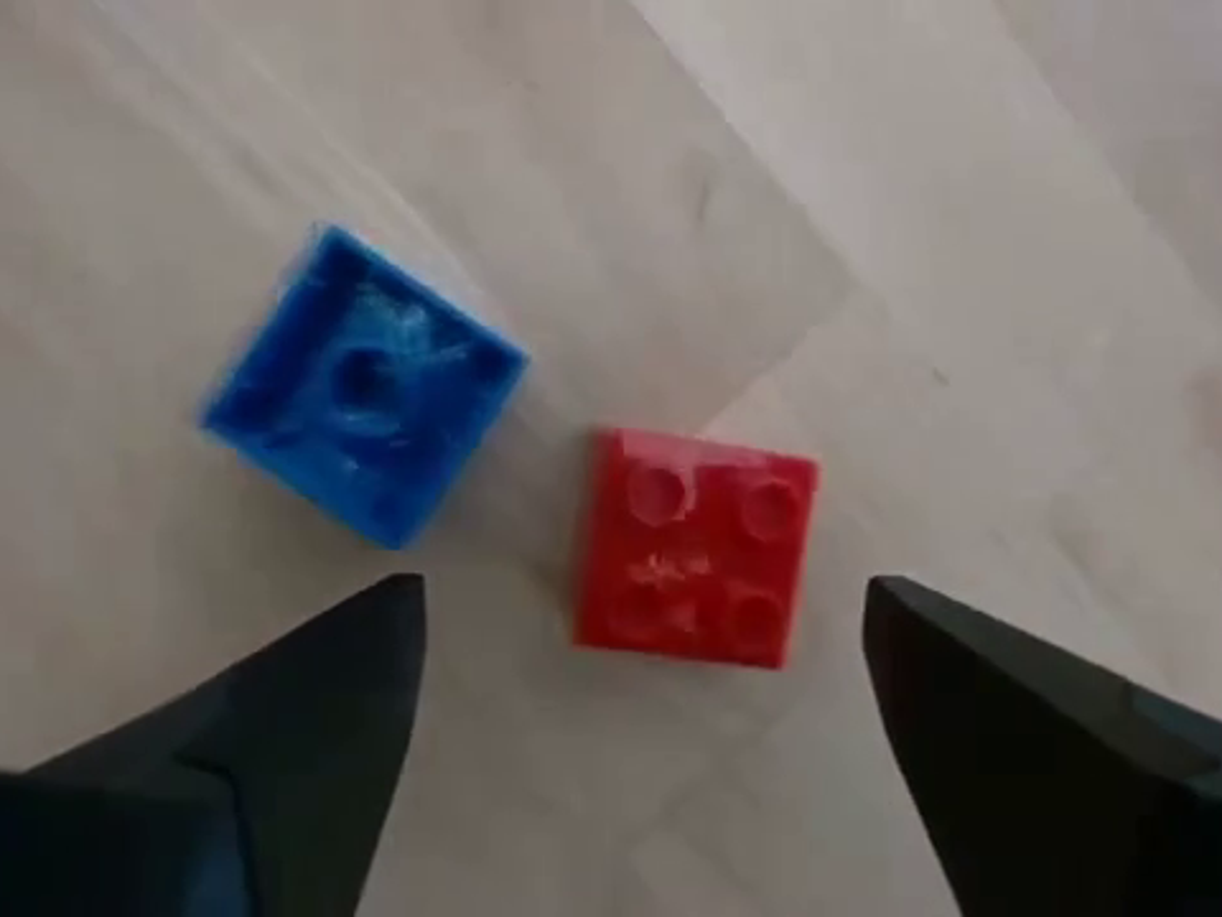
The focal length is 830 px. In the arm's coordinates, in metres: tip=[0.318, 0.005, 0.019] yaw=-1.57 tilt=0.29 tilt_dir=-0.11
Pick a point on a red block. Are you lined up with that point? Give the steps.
Red block: pixel (696, 551)
Going straight down, the gripper lands at: (640, 589)
Offset right in the image: about 0.008 m
Offset up in the image: about 0.005 m
Image right, in the arm's axes = (cos(yaw), sin(yaw)) = (cos(-1.57), sin(-1.57)) = (0.001, -1.000)
Image up, in the arm's axes = (-sin(yaw), cos(yaw)) = (1.000, 0.001)
Move = offset right * image right + offset up * image up = 0.008 * (0.001, -1.000) + 0.005 * (1.000, 0.001) = (0.005, -0.008) m
New position = tip + move = (0.318, 0.005) + (0.005, -0.008) = (0.323, -0.003) m
Distance to move = sqrt(0.005^2 + (-0.008)^2) = 0.009 m
Lined up (within 0.02 m)? 0.009 < 0.02, so yes
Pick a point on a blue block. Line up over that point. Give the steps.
Blue block: pixel (362, 385)
Going straight down, the gripper lands at: (640, 589)
Offset right in the image: about -0.038 m
Offset up in the image: about 0.028 m
Image right, in the arm's axes = (cos(yaw), sin(yaw)) = (cos(-1.57), sin(-1.57)) = (0.001, -1.000)
Image up, in the arm's axes = (-sin(yaw), cos(yaw)) = (1.000, 0.001)
Move = offset right * image right + offset up * image up = -0.038 * (0.001, -1.000) + 0.028 * (1.000, 0.001) = (0.028, 0.038) m
New position = tip + move = (0.318, 0.005) + (0.028, 0.038) = (0.346, 0.043) m
Distance to move = sqrt(0.028^2 + 0.038^2) = 0.047 m
Lined up already (within 0.02 m)? 0.047 >= 0.02, so no
